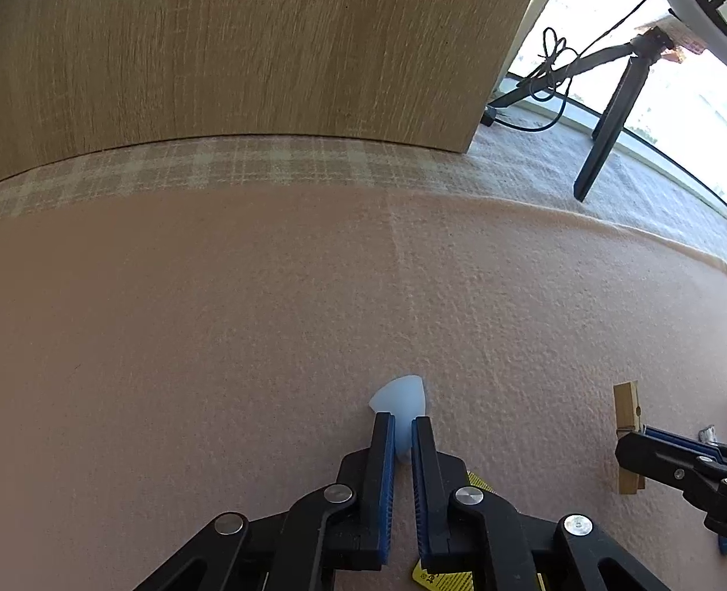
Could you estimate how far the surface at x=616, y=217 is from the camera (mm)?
267 mm.
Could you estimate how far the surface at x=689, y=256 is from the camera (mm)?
285 mm.
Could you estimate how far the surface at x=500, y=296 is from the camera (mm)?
173 mm.
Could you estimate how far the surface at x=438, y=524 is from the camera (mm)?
66 mm.
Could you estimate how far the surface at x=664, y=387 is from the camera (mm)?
170 mm.
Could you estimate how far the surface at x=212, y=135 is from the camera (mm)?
194 mm.
